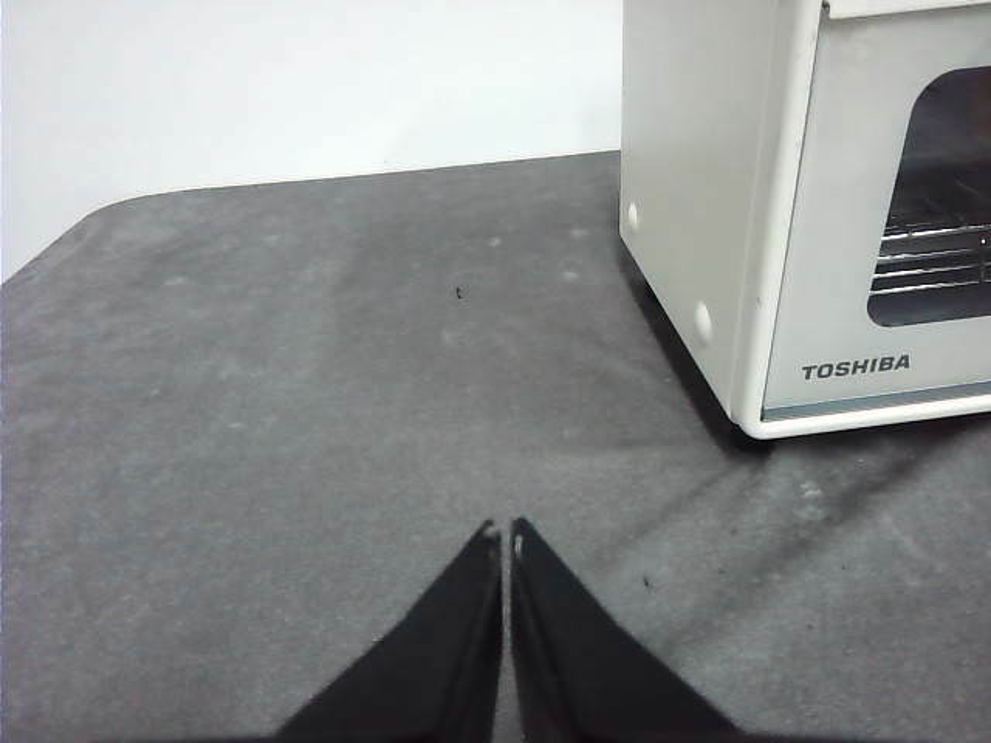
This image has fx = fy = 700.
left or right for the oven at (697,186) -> right
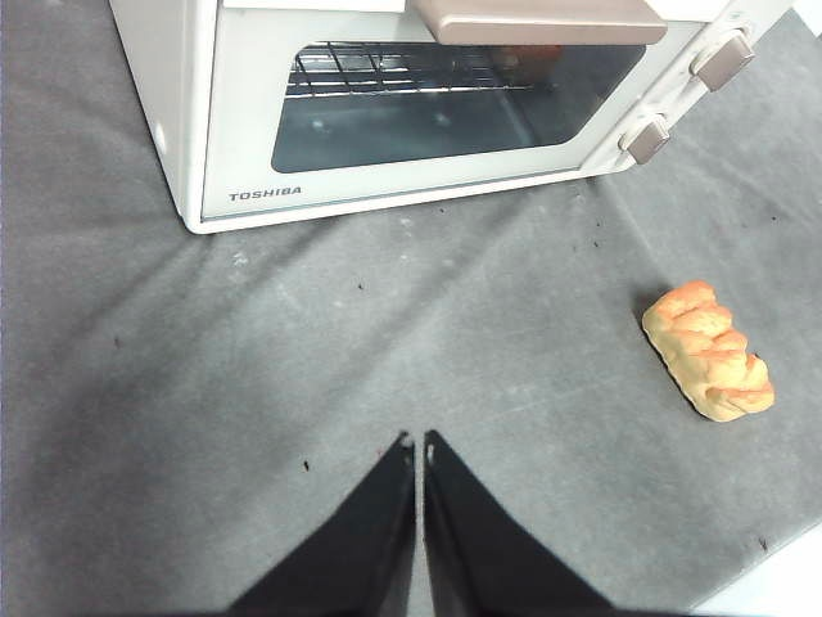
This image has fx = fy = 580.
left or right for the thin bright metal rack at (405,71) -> left
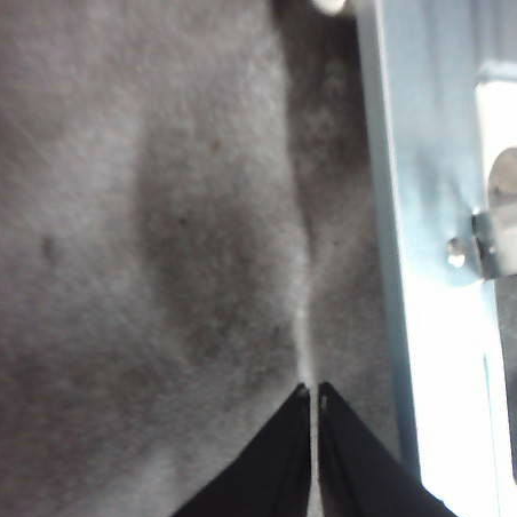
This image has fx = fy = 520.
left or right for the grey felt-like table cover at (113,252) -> left
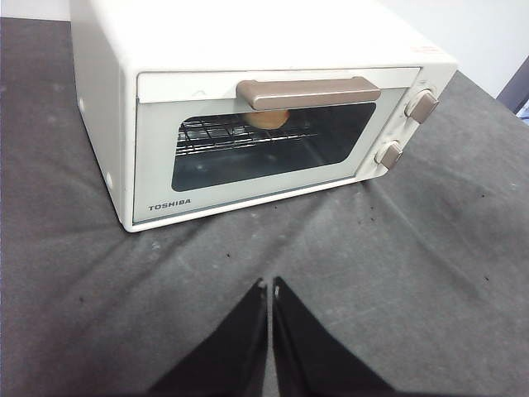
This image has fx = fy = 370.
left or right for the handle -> right
